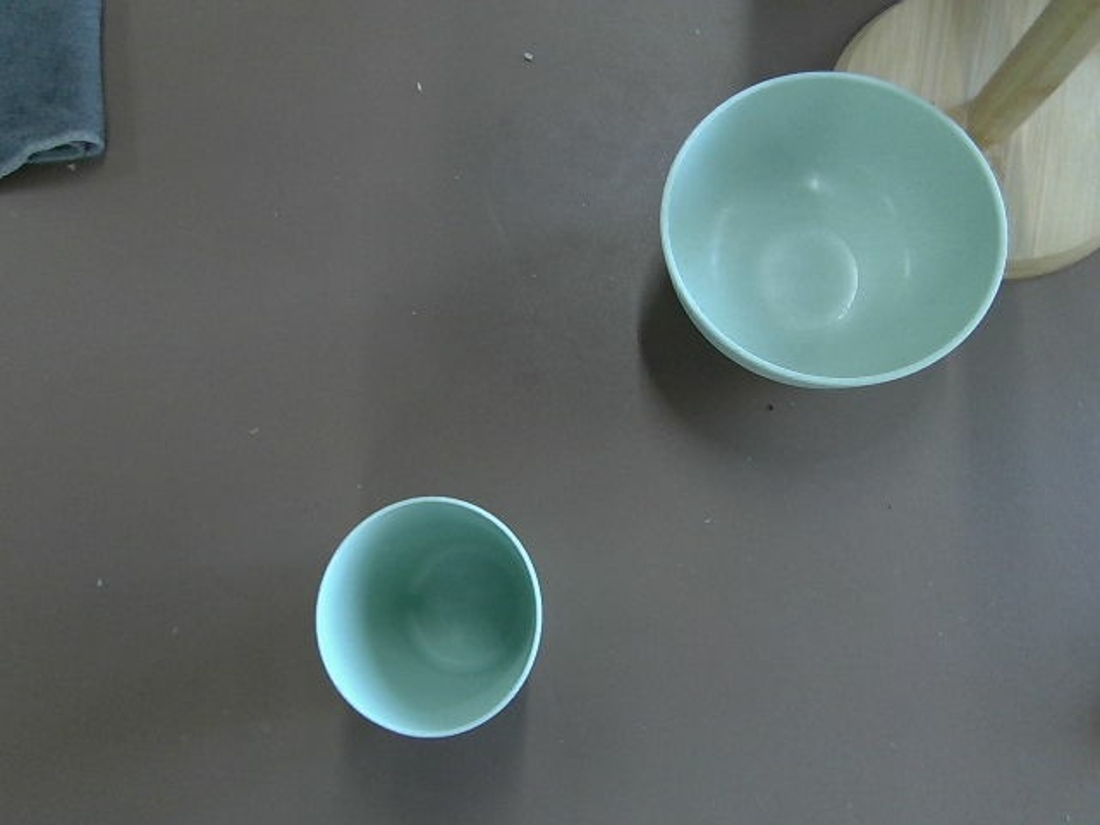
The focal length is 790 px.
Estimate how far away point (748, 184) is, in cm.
35.7
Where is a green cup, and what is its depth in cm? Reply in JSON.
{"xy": [430, 600], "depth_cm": 34.4}
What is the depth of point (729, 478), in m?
0.35
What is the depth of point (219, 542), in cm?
35.7
